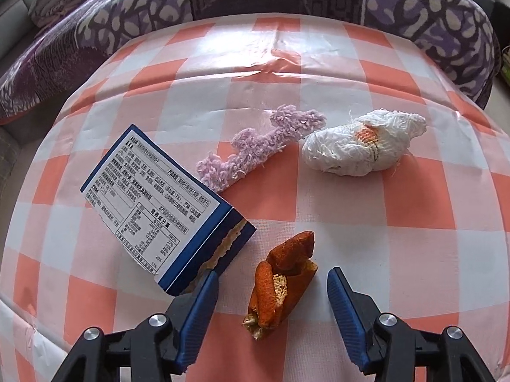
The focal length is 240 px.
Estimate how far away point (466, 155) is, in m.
0.15
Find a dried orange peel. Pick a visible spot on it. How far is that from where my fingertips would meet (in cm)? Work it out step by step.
Where the fingertips would meet: pixel (272, 277), depth: about 13.1 cm
Dried orange peel: pixel (283, 277), depth: about 11.2 cm
Ahead = object depth - fingertip depth = 11.2 - 13.1 = -1.9 cm
Right of the fingertips: about 0.5 cm
Down from the fingertips: about -0.5 cm
Straight-line distance = sqrt(ahead^2 + right^2 + down^2) = sqrt((-1.9)^2 + 0.5^2 + (-0.5)^2) = 2.0 cm
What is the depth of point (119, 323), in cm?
11.9
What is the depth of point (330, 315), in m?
0.12
